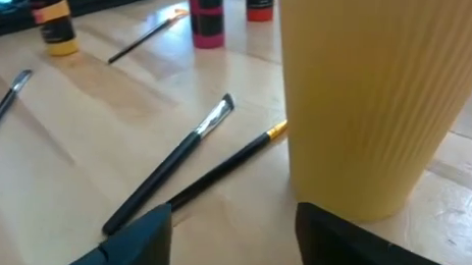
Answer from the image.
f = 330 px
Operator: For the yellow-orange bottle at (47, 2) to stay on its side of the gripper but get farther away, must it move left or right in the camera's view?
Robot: left
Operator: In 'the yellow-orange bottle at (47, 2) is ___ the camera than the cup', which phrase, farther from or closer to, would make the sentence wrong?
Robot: closer to
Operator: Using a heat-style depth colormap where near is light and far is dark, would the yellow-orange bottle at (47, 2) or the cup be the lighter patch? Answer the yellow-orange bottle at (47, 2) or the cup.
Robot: the cup
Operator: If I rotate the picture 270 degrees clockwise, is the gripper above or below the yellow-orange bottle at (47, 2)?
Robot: above
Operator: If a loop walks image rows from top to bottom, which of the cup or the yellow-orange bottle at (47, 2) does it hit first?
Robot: the yellow-orange bottle
